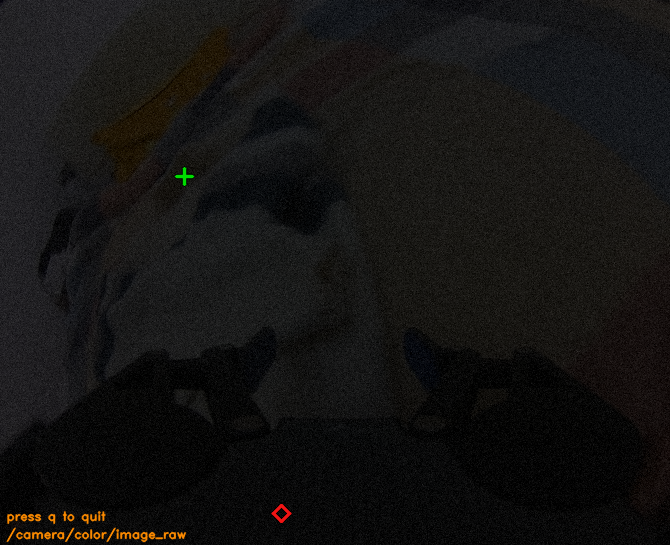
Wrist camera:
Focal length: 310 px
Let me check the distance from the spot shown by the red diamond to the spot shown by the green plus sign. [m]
0.544 meters.
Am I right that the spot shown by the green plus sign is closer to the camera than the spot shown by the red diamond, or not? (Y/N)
N.
